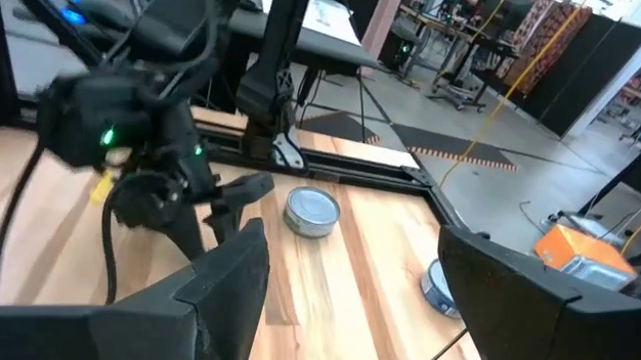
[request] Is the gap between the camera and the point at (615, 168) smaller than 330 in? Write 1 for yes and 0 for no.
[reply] 1
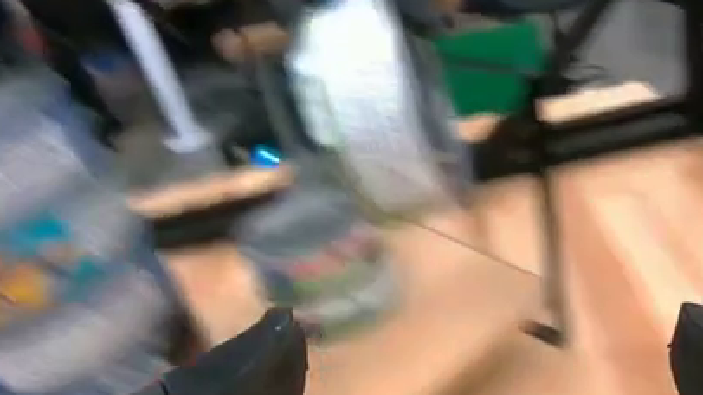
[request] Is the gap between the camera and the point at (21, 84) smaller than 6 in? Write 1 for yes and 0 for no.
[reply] 0
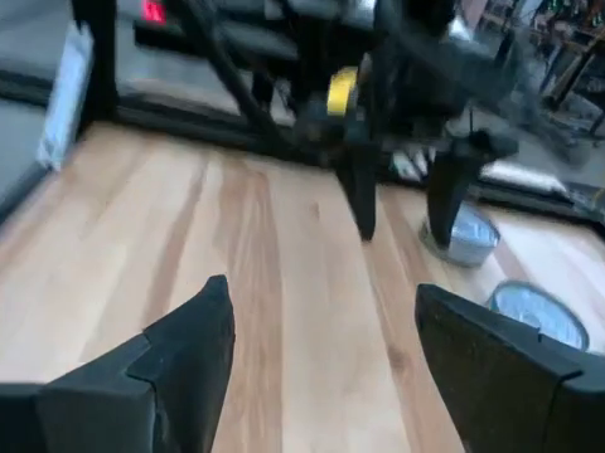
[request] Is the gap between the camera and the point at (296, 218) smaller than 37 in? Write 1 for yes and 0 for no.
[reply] 1
